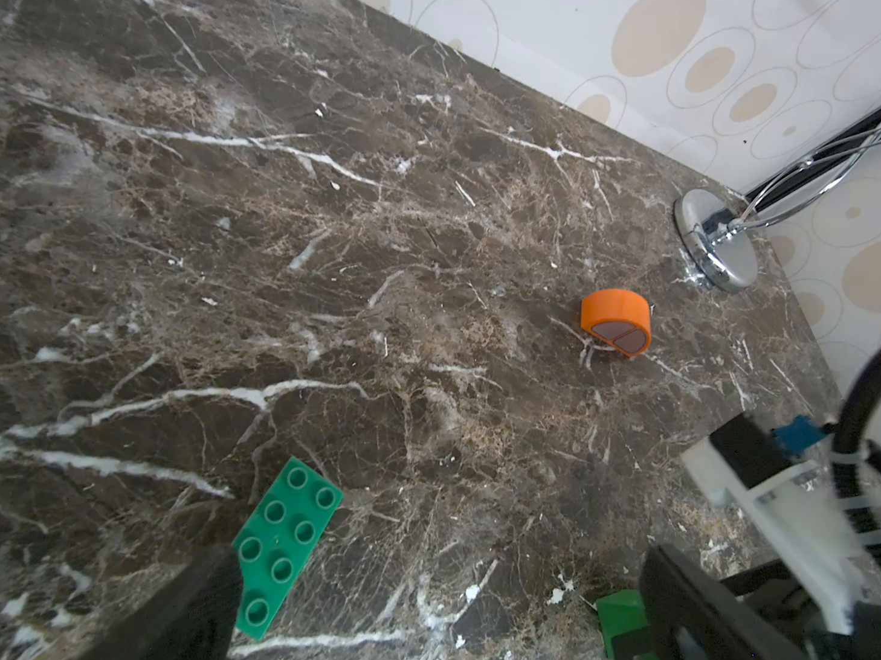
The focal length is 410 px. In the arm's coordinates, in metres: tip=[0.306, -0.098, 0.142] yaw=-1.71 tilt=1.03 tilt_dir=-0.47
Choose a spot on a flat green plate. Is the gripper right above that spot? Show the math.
Flat green plate: at (286, 544)
Going straight down, the gripper lands at: (311, 567)
Error right in the picture ≈ -0.016 m
Error up in the picture ≈ 0.009 m
Picture right, in the arm's axes = (cos(yaw), sin(yaw)) = (cos(-1.71), sin(-1.71)) = (-0.139, -0.990)
Picture up, in the arm's axes = (-sin(yaw), cos(yaw)) = (0.990, -0.139)
Move = error right × picture right + error up × picture up = -0.016 × (-0.139, -0.990) + 0.009 × (0.990, -0.139) = (0.011, 0.015) m
New position = tip + move = (0.306, -0.098) + (0.011, 0.015) = (0.317, -0.083) m
Length of the move = √(0.011² + 0.015²) = 0.019 m
Lined up (within 0.02 m)? 0.019 < 0.02, so yes
